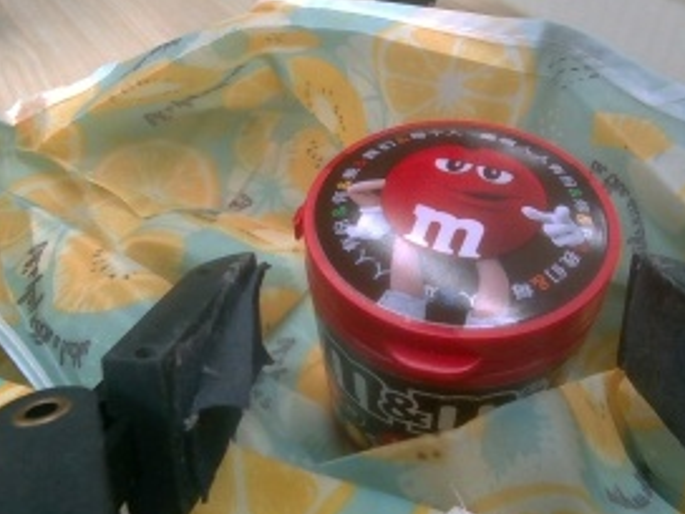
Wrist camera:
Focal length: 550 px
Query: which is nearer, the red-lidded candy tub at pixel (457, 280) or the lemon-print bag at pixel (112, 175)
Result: The red-lidded candy tub
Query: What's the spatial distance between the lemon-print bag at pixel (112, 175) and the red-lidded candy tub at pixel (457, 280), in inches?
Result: 6.5 in
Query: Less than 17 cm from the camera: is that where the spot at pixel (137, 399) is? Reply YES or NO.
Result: YES
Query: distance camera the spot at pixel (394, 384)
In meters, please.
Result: 0.109 m
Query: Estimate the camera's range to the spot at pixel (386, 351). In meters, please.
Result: 0.104 m
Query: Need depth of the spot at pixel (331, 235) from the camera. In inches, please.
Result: 4.4 in
